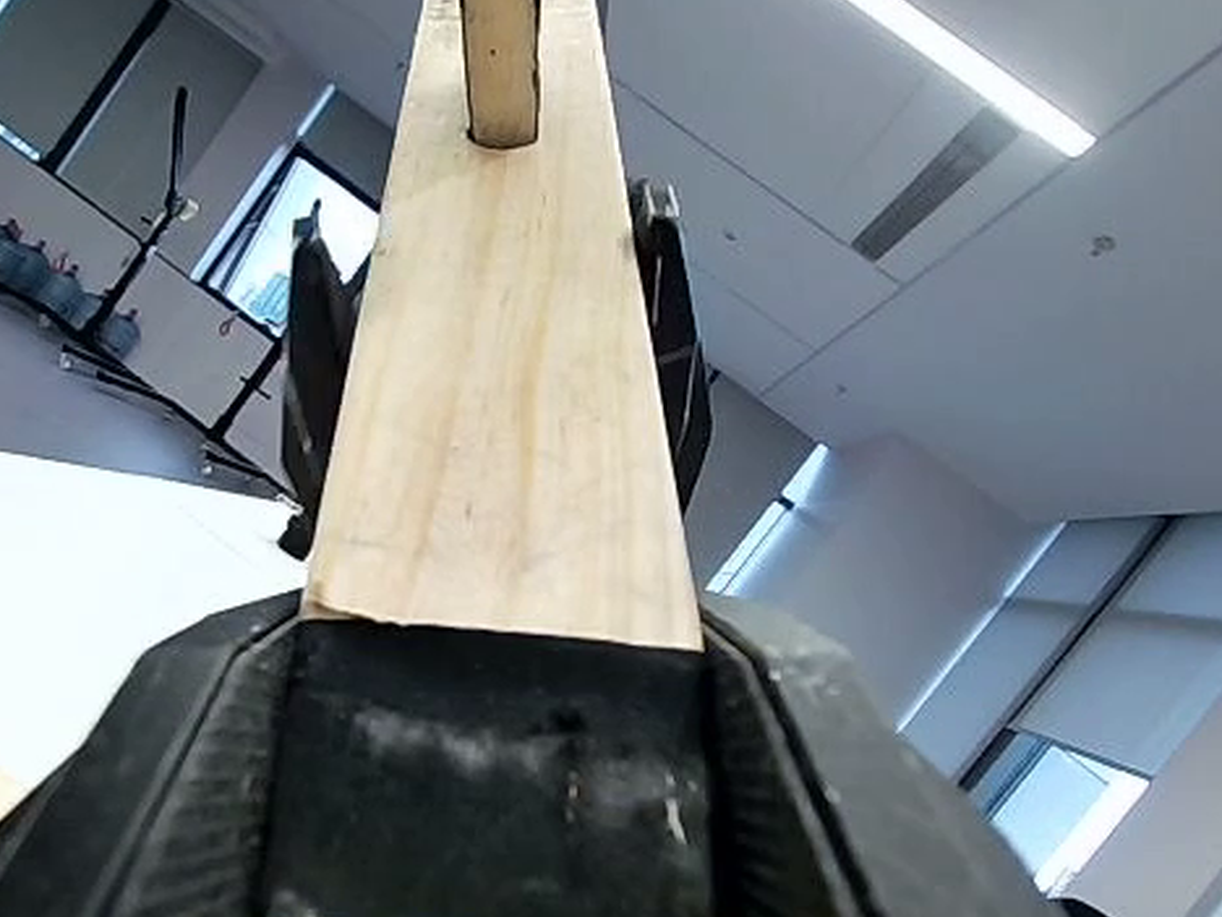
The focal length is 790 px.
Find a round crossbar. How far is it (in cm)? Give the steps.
Location: (497, 22)
Endpoints: (464, 27), (537, 25)
Span in pixels = sqrt((537 - 464)^2 + (27 - 25)^2) = 73 px
Real span: about 1.2 cm
Depth = focal length * real span / span in pixels = 790 * 1.2 / 73 = 13.0 cm
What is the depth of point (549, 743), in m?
0.074
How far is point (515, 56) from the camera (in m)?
0.134
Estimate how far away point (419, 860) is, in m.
0.070
